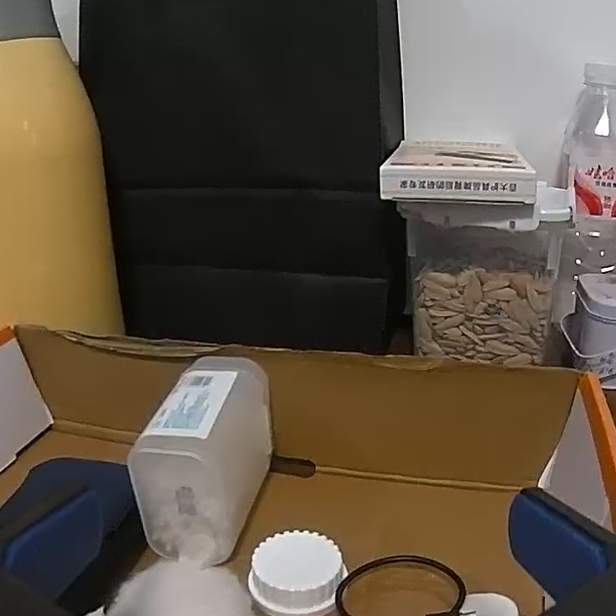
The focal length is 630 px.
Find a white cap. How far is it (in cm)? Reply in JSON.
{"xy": [298, 570], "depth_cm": 23.6}
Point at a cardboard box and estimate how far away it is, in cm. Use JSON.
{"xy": [392, 452], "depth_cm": 31.2}
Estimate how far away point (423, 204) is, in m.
0.388
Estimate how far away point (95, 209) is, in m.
0.407
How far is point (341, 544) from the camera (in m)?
0.275
